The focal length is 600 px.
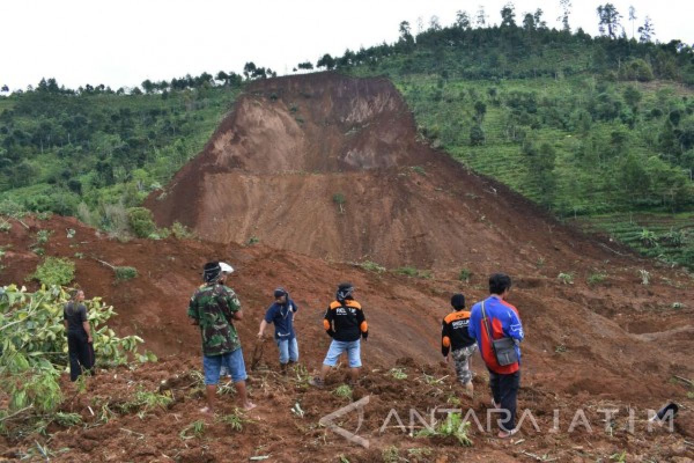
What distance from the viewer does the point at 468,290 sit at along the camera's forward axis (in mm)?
18125

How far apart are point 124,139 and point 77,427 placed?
4491 cm

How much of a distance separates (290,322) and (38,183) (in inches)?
1545

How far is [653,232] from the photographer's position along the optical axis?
25.6 metres

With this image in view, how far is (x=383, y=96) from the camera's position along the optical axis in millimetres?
48281

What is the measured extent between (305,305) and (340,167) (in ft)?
89.6

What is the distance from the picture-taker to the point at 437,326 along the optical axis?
47.8 ft

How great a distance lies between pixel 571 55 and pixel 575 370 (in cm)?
5488

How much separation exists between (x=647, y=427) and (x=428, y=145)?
106ft

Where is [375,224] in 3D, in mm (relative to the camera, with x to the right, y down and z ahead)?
(1319, -313, 28078)

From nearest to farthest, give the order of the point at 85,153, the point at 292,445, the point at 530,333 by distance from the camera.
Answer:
the point at 292,445
the point at 530,333
the point at 85,153

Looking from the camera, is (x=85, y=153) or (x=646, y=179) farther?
(x=85, y=153)

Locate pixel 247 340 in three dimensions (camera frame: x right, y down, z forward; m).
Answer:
(-1.93, 2.11, 11.53)

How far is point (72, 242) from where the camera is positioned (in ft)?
45.9

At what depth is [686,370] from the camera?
43.1ft

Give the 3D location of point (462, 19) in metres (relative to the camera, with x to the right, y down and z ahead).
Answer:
(13.93, -25.59, 72.06)

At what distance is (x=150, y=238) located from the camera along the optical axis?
1614cm

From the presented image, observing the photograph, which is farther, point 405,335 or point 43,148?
point 43,148

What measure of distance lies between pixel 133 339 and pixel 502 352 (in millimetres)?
5445

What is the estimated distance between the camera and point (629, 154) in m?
28.7

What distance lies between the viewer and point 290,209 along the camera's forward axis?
30.3m

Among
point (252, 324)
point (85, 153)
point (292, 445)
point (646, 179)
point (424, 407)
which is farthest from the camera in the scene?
point (85, 153)
